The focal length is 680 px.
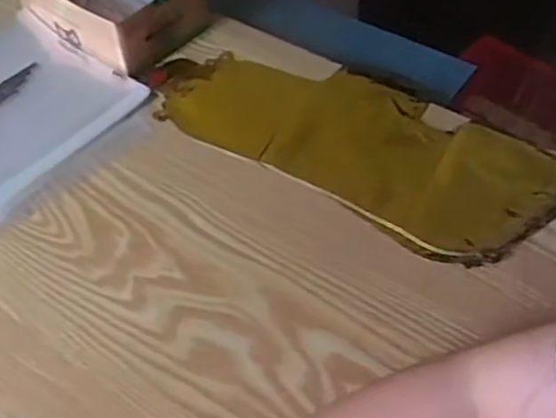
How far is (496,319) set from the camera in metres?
0.522

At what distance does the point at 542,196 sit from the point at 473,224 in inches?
2.82

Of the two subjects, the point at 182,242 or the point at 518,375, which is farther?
the point at 182,242

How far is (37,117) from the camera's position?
70.2 centimetres

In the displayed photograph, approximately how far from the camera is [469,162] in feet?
2.108

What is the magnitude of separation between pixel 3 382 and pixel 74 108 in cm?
31.1

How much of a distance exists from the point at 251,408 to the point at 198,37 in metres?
0.448

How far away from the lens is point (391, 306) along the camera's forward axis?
1.778ft

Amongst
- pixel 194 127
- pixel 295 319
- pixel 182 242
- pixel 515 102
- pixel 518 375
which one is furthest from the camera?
pixel 515 102

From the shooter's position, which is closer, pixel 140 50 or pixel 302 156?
pixel 302 156

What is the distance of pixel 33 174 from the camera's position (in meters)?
0.659

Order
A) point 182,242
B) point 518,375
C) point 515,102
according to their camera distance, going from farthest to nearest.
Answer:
1. point 515,102
2. point 182,242
3. point 518,375

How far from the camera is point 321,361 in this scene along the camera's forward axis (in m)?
0.514

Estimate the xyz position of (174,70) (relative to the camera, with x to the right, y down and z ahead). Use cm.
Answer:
(-11.2, -15.0, 74.1)

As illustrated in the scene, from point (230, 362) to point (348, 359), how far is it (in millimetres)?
88

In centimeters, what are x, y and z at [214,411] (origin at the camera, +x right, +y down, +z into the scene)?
(-4.5, 14.3, 49.2)

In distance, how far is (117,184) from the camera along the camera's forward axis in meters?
0.638

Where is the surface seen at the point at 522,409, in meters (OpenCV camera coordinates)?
(0.141, 0.116, 0.394)

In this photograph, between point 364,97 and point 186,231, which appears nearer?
point 186,231

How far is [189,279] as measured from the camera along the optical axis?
566mm

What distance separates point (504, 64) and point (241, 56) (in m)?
0.685

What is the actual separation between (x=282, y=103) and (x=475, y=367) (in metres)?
0.378

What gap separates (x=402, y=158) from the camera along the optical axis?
2.126 ft
